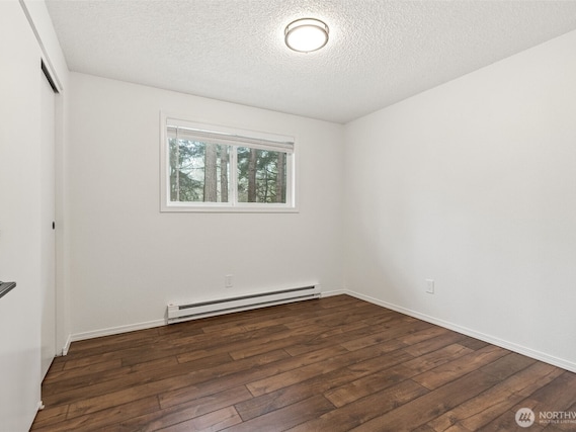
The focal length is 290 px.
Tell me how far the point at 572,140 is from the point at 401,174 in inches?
56.8

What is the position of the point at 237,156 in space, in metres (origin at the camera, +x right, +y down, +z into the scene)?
(-0.60, -0.71, 3.43)

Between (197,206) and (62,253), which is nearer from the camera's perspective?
(62,253)

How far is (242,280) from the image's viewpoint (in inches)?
132

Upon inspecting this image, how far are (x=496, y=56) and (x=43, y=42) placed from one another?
322cm

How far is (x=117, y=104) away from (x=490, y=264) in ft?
12.0

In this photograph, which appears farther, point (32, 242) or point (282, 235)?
point (282, 235)

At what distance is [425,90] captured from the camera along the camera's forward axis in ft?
9.95

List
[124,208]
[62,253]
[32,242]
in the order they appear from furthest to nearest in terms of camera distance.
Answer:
[124,208], [62,253], [32,242]

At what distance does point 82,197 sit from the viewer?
2.56 meters

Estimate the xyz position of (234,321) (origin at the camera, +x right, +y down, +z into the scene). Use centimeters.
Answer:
(-56, 109, 301)

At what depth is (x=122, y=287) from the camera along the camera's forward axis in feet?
8.95

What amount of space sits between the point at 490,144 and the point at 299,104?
1.96 meters

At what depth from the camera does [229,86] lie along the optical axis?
2.89 metres

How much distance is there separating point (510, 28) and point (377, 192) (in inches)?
76.2

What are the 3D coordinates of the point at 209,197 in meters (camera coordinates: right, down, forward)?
(-0.90, -0.21, 3.28)

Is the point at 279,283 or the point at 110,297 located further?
the point at 279,283

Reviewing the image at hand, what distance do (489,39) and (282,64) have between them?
5.12 feet

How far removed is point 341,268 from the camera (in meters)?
4.12

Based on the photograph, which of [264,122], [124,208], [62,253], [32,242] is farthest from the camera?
[264,122]

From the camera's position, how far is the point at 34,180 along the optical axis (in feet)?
5.08

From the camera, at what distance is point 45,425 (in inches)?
58.9

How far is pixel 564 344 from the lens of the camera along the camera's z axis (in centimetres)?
211
